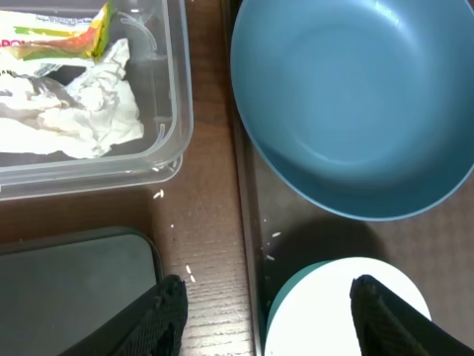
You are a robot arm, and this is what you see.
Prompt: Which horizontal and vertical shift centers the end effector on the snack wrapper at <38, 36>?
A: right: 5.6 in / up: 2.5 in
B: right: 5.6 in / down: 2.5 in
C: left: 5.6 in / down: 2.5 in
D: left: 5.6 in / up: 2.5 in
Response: D: left: 5.6 in / up: 2.5 in

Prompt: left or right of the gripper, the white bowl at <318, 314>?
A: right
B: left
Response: A: right

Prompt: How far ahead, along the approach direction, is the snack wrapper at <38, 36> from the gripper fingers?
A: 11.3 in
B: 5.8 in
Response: B: 5.8 in

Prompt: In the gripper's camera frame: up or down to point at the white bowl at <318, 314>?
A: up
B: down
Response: B: down

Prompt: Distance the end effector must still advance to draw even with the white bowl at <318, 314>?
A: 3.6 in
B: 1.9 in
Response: A: 3.6 in

